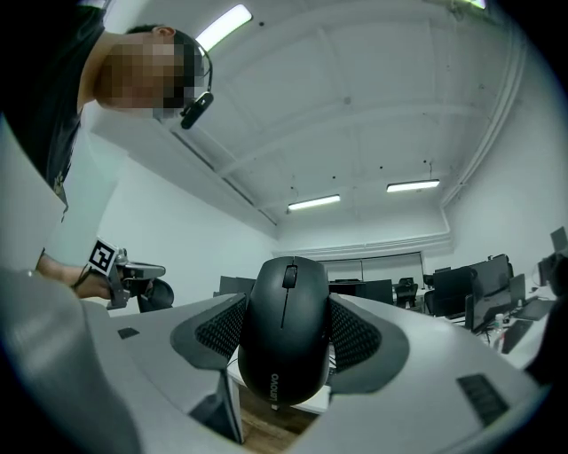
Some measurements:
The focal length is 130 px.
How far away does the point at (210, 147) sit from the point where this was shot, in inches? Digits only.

92.5

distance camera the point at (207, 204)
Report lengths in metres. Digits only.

2.508

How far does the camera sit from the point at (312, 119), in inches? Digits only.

70.0

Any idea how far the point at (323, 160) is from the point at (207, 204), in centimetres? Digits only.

253.5

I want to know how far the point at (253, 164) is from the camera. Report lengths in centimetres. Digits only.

276.1

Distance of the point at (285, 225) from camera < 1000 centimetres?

yes

